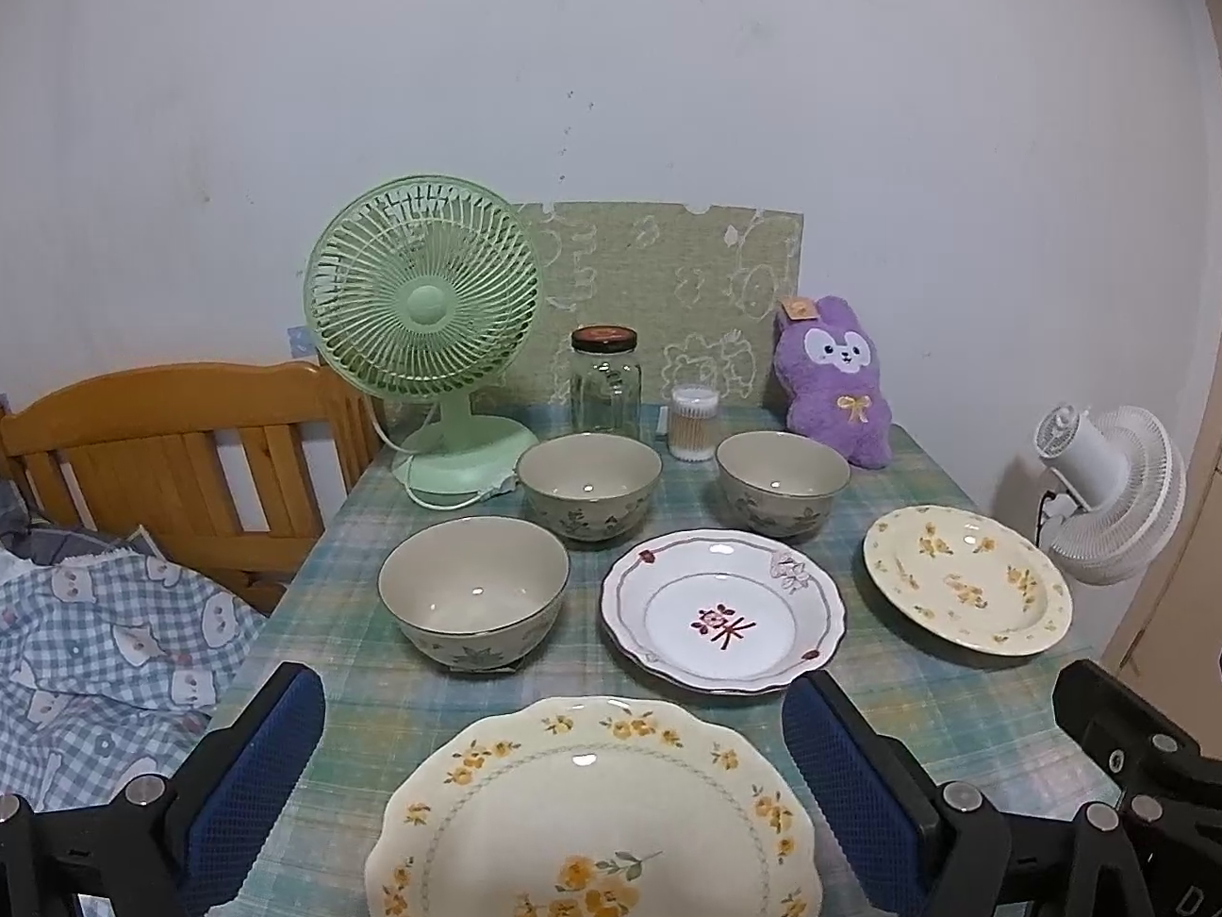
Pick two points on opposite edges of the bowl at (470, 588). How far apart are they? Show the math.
Physical size ≈ 11.9 cm
Opposite edges: (379, 593), (563, 593)
Apparent size = 563 − 379 = 184 px
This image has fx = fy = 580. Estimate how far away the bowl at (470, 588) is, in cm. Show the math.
Depth = focal length × physical size ÷ apparent size = 580 × 11.9 ÷ 184 = 37.5 cm
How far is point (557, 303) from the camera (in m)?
0.692
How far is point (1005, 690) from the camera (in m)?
0.313
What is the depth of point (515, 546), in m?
0.409
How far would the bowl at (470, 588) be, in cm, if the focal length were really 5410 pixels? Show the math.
Depth = focal length × physical size ÷ apparent size = 5410 × 11.9 ÷ 184 = 349.9 cm
